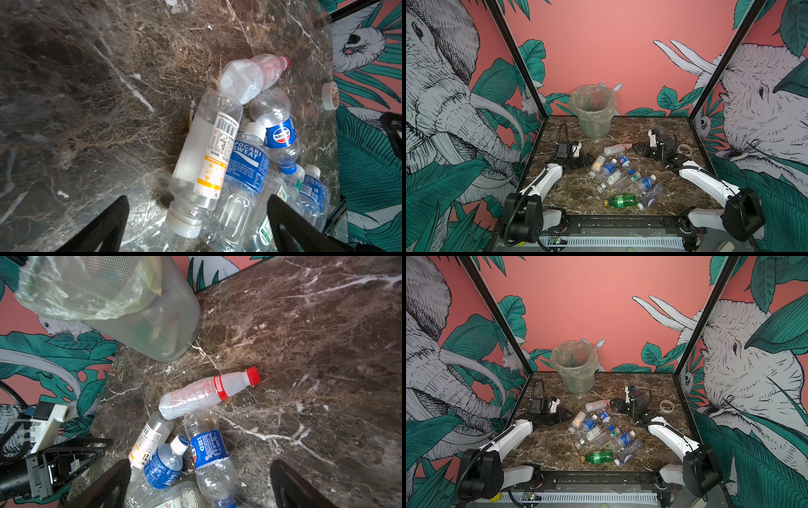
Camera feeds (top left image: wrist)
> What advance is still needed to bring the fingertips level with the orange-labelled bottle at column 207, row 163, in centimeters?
5.0 centimeters
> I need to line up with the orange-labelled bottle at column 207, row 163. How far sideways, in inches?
Right 0.5 inches
